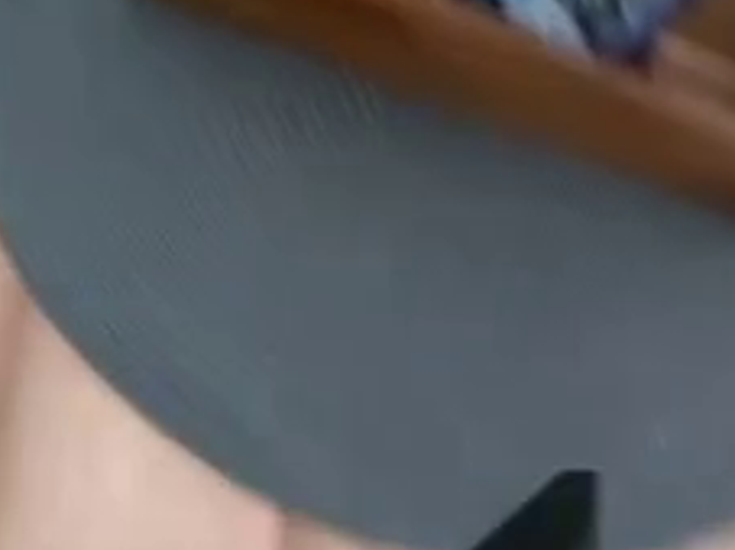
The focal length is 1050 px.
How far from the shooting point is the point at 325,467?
1.047ft

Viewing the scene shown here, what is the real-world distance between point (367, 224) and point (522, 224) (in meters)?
0.055

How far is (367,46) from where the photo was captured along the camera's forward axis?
345mm

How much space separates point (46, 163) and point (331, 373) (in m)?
0.098

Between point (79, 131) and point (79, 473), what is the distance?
99 millimetres

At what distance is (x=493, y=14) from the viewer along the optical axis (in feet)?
1.162

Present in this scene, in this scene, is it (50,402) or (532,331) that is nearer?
(50,402)

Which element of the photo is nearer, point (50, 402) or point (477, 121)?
point (50, 402)

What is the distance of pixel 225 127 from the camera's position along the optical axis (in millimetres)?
344

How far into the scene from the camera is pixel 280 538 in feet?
1.022

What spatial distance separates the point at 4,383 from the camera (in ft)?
1.008

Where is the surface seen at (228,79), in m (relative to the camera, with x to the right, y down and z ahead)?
(-0.040, -0.060, 0.349)

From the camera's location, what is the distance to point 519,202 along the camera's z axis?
0.365 metres

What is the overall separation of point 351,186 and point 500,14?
0.250 feet

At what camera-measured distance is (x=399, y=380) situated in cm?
33.4

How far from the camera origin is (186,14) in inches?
13.87

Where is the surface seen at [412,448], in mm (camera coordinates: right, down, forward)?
(15, 54, 328)

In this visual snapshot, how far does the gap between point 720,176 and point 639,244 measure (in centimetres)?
3.9

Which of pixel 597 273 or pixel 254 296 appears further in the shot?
pixel 597 273

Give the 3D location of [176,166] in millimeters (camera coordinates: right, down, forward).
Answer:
(-54, -32, 336)

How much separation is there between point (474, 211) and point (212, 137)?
0.085 meters
